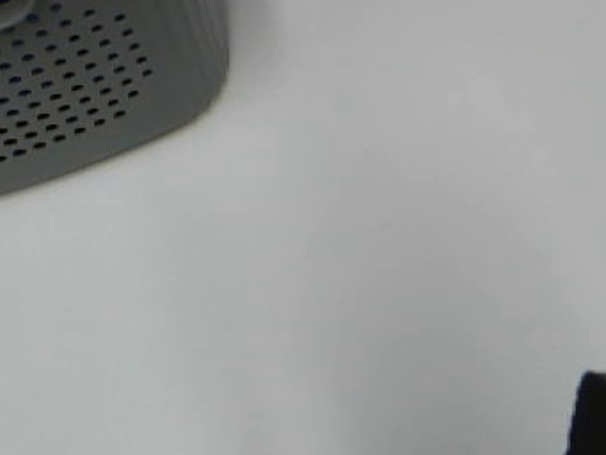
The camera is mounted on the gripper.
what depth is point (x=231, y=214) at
roughly 16.5 inches

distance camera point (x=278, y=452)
roughly 14.6 inches

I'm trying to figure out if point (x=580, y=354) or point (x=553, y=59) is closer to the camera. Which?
point (x=580, y=354)

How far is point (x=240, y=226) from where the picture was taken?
roughly 16.4 inches

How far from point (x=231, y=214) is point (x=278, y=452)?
roughly 4.5 inches

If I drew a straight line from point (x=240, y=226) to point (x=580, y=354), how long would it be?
roughly 6.2 inches

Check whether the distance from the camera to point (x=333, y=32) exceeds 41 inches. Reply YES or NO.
NO

